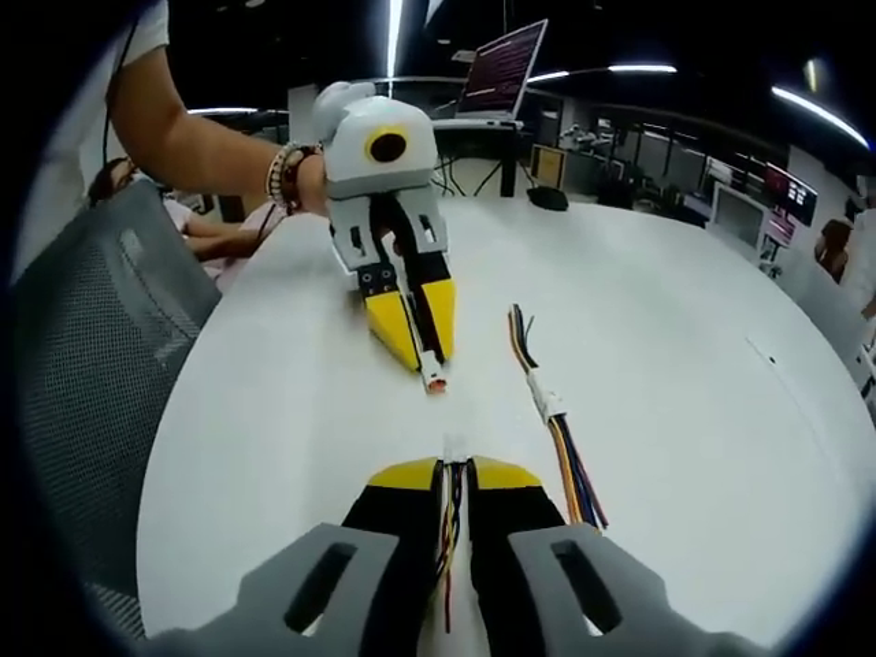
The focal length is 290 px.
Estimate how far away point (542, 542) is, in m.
0.05
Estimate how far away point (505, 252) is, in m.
0.31
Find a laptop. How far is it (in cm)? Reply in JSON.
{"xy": [490, 99], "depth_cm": 45.5}
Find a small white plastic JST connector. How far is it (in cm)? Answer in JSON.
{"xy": [430, 370], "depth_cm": 16.5}
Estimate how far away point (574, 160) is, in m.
3.92
